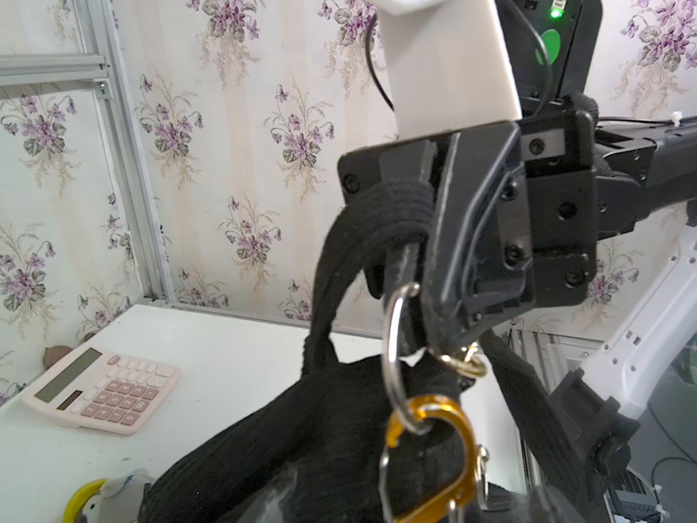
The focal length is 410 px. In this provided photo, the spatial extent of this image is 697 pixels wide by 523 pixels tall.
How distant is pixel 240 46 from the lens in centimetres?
71.3

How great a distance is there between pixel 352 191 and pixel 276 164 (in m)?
0.630

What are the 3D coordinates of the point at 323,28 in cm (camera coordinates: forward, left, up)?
(66.9, 3.3, 34.2)

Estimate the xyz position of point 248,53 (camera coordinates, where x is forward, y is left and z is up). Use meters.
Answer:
(0.713, 0.156, 0.318)

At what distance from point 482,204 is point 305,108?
2.159ft

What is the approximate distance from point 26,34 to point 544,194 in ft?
2.542

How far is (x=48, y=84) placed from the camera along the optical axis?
2.270 ft

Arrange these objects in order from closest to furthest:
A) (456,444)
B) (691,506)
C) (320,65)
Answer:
(456,444), (691,506), (320,65)

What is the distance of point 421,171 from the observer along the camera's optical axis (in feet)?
0.439

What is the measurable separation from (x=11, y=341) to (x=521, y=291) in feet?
2.514

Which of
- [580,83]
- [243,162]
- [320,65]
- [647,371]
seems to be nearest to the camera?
[580,83]

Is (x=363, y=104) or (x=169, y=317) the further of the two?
(x=169, y=317)

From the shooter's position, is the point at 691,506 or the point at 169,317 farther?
the point at 169,317

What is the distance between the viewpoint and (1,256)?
0.654 m

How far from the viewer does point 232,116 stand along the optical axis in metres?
0.759

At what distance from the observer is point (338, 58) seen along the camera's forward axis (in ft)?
2.227

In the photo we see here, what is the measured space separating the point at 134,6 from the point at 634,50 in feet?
2.558

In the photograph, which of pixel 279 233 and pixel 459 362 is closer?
pixel 459 362

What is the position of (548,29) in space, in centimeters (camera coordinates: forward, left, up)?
(19.3, -10.0, 10.8)

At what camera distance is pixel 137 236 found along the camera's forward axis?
866 millimetres

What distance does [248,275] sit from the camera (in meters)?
0.879

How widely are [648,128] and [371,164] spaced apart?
9.90 inches

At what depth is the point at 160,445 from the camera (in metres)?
0.552
